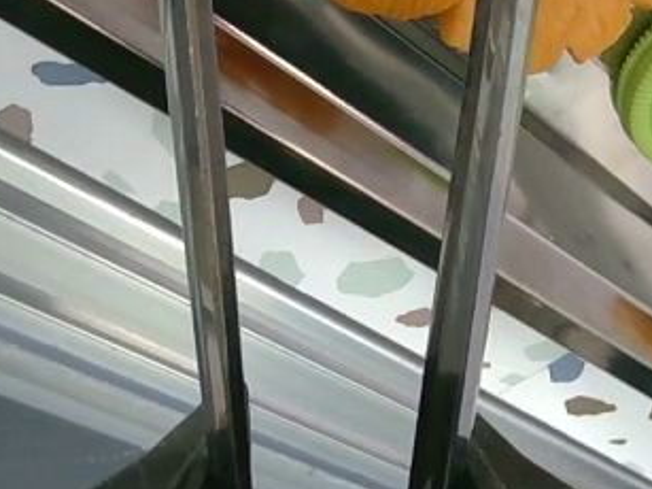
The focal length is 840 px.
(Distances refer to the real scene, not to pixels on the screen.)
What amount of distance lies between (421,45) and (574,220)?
68 millimetres

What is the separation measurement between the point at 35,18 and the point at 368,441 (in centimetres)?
18.2

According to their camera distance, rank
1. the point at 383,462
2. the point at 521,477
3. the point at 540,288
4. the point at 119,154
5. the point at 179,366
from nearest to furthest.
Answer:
the point at 521,477 < the point at 119,154 < the point at 540,288 < the point at 179,366 < the point at 383,462

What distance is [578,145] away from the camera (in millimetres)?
200

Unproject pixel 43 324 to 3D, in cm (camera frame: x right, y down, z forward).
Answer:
(-8.0, 2.3, 23.6)

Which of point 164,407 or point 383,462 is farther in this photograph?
point 383,462

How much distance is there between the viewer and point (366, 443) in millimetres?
289

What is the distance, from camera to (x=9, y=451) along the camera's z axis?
27.7 cm

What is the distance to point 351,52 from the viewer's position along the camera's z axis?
0.18m

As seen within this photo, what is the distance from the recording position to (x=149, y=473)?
0.328ft

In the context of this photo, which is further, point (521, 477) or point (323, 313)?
point (323, 313)

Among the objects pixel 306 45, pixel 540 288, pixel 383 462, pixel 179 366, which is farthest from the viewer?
pixel 383 462

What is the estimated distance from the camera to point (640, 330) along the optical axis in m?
0.24

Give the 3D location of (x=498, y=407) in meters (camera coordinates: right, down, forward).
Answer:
(0.059, 0.055, 0.280)

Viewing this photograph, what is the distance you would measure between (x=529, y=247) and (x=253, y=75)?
8.7cm

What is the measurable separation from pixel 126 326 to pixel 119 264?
2.4cm

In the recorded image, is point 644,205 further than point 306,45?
Yes

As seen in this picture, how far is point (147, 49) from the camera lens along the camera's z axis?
16.9 centimetres

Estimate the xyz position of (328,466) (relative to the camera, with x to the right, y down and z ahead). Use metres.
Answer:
(0.001, 0.080, 0.296)

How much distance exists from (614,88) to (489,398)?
0.12m

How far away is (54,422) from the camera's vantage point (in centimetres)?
26.7

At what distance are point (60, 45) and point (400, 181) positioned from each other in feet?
0.26

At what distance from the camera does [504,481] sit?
9.6cm
